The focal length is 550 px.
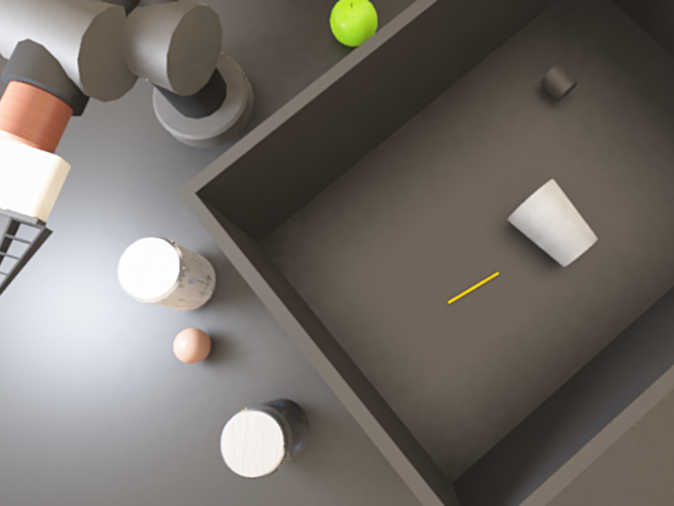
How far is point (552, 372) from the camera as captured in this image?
0.636m

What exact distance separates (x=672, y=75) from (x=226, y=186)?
23.29 inches

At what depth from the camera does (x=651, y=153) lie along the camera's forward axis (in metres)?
0.671

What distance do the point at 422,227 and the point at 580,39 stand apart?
335 millimetres

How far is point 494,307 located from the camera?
659mm

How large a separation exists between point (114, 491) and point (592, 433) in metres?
0.553

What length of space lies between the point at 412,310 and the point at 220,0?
519 mm

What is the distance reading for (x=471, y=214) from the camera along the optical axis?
685mm

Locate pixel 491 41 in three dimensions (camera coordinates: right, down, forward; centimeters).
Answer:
(19.9, -27.1, 68.9)

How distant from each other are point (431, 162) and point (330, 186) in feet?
0.446

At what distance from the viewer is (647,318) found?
59.9cm

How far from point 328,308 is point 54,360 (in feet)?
1.165

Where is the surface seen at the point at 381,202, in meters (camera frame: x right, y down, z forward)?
(0.058, -0.066, 0.702)

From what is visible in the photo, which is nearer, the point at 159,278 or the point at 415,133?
the point at 159,278

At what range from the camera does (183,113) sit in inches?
28.13

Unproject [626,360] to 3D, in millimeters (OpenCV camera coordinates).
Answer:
(288, 107, 524)

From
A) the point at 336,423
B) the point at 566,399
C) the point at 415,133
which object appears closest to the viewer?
the point at 566,399

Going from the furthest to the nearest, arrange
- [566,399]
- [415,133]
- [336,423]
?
[415,133]
[336,423]
[566,399]

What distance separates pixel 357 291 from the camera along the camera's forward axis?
68.4cm

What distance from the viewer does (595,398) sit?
0.499m

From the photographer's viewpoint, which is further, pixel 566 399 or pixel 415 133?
pixel 415 133

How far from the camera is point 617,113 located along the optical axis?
68.6cm
